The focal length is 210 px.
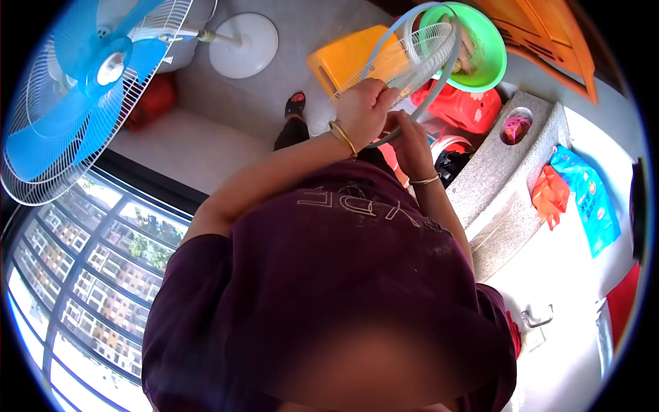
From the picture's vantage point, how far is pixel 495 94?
56.6cm

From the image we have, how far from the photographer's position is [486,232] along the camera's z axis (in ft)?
2.833

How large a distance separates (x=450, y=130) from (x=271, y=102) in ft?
3.035

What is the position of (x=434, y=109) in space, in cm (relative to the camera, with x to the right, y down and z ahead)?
(54.3, -49.1, 82.9)

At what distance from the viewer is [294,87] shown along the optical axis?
0.932 meters

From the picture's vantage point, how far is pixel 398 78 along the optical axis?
1.476 feet

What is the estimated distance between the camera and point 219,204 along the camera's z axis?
0.864 feet

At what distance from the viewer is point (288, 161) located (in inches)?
11.04

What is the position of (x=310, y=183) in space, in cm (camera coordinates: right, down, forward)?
(-1.4, -3.8, 28.5)

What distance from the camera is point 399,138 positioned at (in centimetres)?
35.7

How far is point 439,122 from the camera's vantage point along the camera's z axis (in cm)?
101.5

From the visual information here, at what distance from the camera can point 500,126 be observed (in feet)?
1.765

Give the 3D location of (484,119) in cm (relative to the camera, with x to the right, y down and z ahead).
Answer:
(71.1, -40.2, 65.3)
